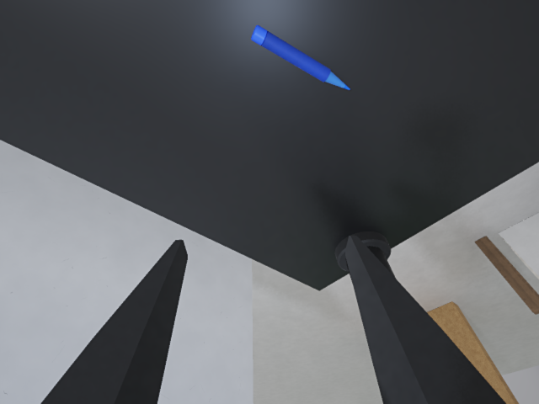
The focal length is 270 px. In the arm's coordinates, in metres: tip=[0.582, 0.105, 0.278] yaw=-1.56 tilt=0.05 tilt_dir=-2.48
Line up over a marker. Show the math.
Marker: pixel (295, 56)
Spot straight below the gripper: (257, 105)
Gap right in the picture: about 0.037 m
Gap up in the picture: about 0.050 m
Picture right, in the arm's axes = (cos(yaw), sin(yaw)) = (cos(-1.56), sin(-1.56)) = (0.011, -1.000)
Picture up, in the arm's axes = (-sin(yaw), cos(yaw)) = (1.000, 0.011)
Move = gap right * picture right + gap up * picture up = 0.037 * (0.011, -1.000) + 0.050 * (1.000, 0.011) = (0.050, -0.036) m
Target = tip + move = (0.582, 0.105) + (0.050, -0.036) = (0.632, 0.069) m
Distance to move = sqrt(0.050^2 + (-0.036)^2) = 0.062 m
Already lined up (within 0.02 m)? 0.062 >= 0.02, so no
